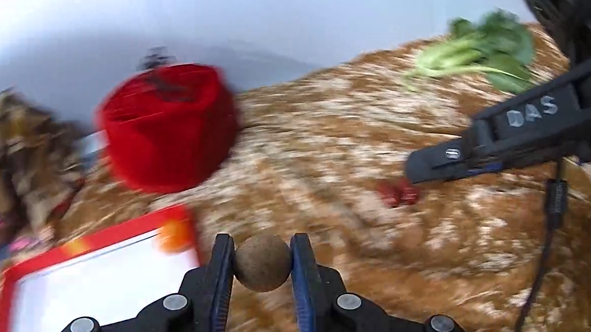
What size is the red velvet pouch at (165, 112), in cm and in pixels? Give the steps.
Real size ~ 13.8 cm
Endpoints: (151, 69), (190, 188)
Apparent size = sqrt((190 - 151)**2 + (188 - 69)**2) = 125 px
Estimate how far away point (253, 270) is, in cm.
10.6
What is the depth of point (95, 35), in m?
0.364
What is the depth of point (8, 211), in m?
0.283
